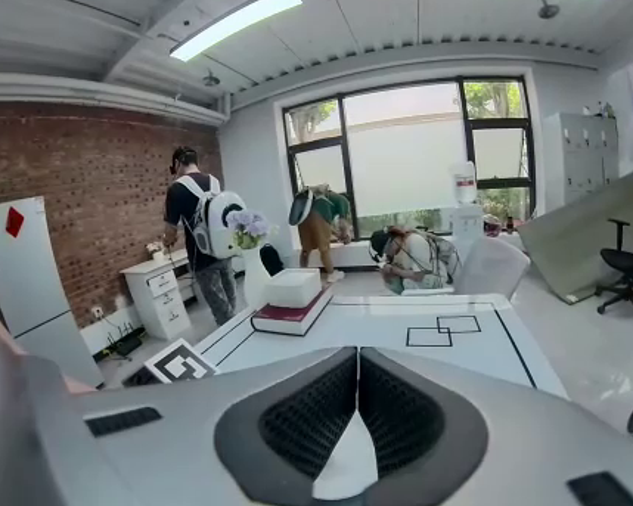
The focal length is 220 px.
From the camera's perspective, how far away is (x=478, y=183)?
7.804 ft

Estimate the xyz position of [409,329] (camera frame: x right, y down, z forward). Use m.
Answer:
(0.209, 0.181, 0.470)

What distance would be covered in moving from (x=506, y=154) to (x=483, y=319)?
306.8 centimetres

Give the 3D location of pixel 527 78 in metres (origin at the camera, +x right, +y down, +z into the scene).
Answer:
(2.579, -2.264, 1.550)

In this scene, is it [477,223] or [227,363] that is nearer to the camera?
[227,363]

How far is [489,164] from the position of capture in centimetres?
225.0

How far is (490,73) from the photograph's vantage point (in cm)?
179.5

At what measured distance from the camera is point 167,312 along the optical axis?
2.136 meters

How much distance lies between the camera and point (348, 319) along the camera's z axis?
0.572 meters

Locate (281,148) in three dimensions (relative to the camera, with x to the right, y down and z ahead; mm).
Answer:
(-568, -1554, 3177)

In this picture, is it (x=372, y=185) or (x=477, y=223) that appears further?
(x=372, y=185)

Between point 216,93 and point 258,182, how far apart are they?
155.4cm

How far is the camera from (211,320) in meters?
2.444

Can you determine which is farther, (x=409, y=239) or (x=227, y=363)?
(x=409, y=239)

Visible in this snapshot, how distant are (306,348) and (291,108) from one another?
11.883ft

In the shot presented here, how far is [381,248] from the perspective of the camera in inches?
65.57

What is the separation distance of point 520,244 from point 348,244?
2336 mm

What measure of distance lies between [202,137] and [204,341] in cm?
359.0

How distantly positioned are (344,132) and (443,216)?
185.0 centimetres

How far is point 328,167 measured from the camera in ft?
10.394

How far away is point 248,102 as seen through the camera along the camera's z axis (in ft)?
9.774

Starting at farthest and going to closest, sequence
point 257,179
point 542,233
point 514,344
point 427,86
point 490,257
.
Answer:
point 257,179 → point 427,86 → point 542,233 → point 490,257 → point 514,344

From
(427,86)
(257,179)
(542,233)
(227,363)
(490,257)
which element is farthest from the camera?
(257,179)
